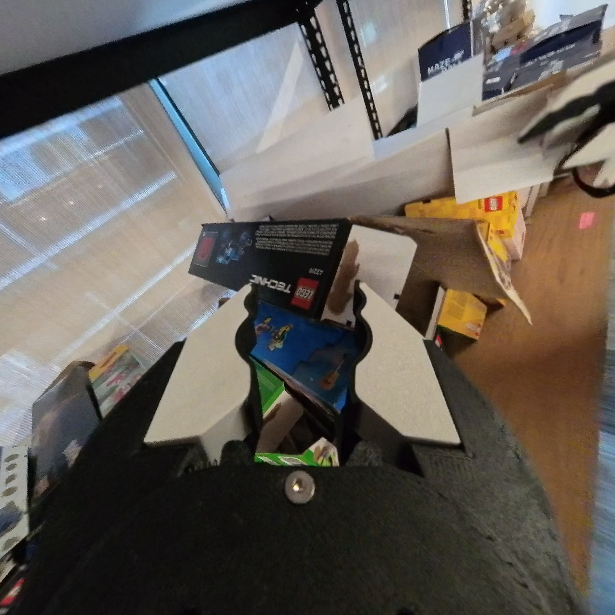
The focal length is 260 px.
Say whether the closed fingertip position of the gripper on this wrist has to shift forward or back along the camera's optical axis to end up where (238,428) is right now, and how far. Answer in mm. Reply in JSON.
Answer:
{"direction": "back", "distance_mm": 82}

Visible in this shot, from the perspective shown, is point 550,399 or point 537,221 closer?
point 550,399

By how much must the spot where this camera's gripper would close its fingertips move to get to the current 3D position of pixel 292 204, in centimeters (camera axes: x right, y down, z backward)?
(-2.7, -17.5, -32.1)

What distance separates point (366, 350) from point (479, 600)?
2.29 inches

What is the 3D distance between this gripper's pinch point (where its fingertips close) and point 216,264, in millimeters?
169

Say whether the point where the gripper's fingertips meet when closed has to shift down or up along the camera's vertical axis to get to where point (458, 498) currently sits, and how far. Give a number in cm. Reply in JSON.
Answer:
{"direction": "down", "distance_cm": 5.3}

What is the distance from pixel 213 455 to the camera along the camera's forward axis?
6.6cm

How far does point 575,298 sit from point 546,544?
1.701 ft

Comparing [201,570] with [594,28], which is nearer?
[201,570]

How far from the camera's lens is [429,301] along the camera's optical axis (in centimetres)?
26.7

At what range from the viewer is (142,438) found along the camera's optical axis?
0.205 feet

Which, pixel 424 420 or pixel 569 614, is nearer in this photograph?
pixel 569 614

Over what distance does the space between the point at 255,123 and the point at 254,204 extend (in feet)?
1.038

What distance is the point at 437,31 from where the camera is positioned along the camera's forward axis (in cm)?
118.5

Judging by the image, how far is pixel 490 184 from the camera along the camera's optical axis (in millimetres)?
322

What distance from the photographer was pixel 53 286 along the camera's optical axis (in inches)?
16.34

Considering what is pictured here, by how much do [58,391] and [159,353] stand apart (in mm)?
179

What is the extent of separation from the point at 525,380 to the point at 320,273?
36.5cm

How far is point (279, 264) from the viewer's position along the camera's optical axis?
20.3 centimetres

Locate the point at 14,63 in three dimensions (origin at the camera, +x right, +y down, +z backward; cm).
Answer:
(-37.2, -31.0, -32.8)

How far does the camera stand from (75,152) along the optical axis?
40.8 cm

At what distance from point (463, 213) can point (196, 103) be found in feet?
2.006

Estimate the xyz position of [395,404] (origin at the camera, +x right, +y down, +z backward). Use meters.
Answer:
(0.024, 0.026, -0.070)

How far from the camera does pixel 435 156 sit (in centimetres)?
35.6

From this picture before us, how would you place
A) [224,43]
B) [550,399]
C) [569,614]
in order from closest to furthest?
1. [569,614]
2. [550,399]
3. [224,43]

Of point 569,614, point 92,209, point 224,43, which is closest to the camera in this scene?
point 569,614

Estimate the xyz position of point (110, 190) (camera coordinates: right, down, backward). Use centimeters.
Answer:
(-34.1, -20.4, -44.7)
